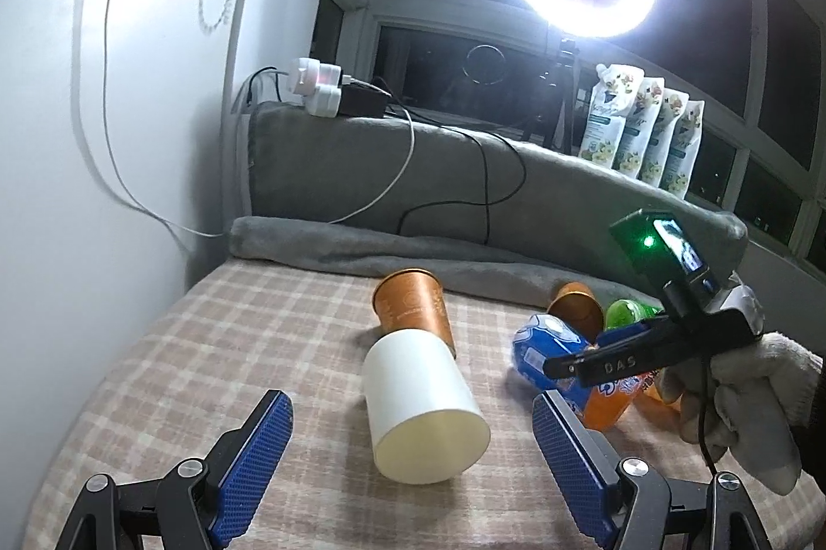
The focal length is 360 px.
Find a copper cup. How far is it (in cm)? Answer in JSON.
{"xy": [408, 297], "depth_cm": 32.4}
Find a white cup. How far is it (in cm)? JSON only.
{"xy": [431, 433], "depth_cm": 19.9}
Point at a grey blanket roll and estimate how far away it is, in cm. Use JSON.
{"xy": [313, 168], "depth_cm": 45.5}
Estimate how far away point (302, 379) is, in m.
0.292
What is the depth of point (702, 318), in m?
0.163
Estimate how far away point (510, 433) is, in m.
0.279
